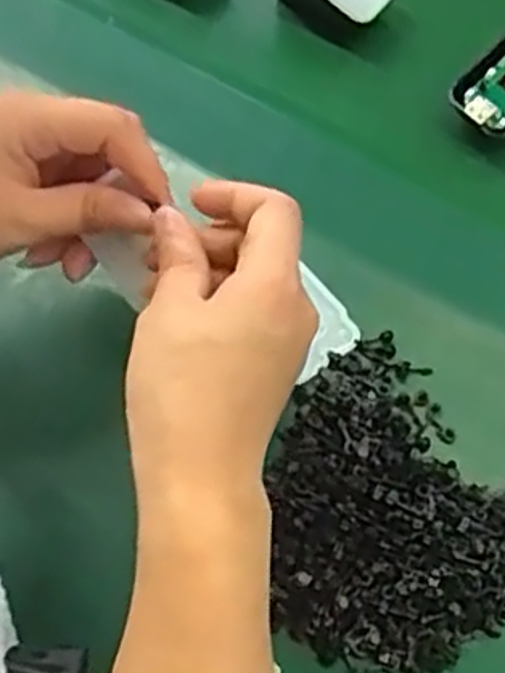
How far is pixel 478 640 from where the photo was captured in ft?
1.211

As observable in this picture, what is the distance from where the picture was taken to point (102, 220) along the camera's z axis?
373 millimetres

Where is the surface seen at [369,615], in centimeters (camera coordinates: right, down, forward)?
(4.9, 11.7, 37.0)

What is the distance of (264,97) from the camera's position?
0.512m

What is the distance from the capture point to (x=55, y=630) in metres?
0.381

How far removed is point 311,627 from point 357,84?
0.957ft

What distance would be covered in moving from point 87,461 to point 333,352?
0.122m

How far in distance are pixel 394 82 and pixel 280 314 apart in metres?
0.229

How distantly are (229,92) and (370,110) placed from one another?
8.0 cm

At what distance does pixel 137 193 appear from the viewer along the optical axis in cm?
37.2

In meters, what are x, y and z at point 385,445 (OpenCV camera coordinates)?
(0.059, 0.049, 0.398)

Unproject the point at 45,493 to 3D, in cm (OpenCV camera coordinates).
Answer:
(-8.9, 6.9, 40.6)

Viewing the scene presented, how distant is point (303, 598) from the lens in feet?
1.236

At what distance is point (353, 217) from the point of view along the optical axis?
0.504 m

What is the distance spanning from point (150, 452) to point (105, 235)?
0.118 m

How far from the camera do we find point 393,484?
38.8 cm

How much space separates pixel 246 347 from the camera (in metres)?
0.307
